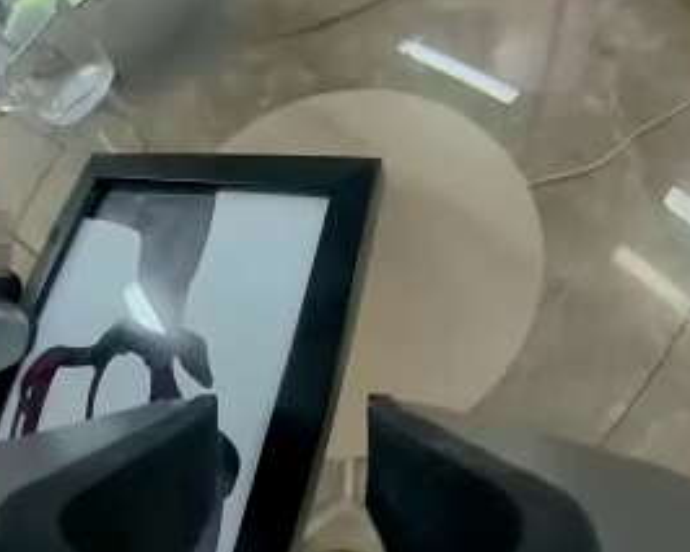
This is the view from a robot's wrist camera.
Pixel 237,519 from pixel 58,327, distance? Answer in cm.
9.4

How far does pixel 335,366 sit from pixel 374,177? Answer in cm.
5.9

What depth does the camera see pixel 151,345 at? Answer in cm.
12.1

Tell me the distance from the viewpoint to pixel 6,58. Answer in cm.
15.7

Depth estimate for pixel 58,327, please. Answer in cm.
12.6

Measure pixel 6,58 to pixel 58,276, straight line. Answer in cm.
15.6

distance from camera to pixel 58,276? Answer in cm.
13.0

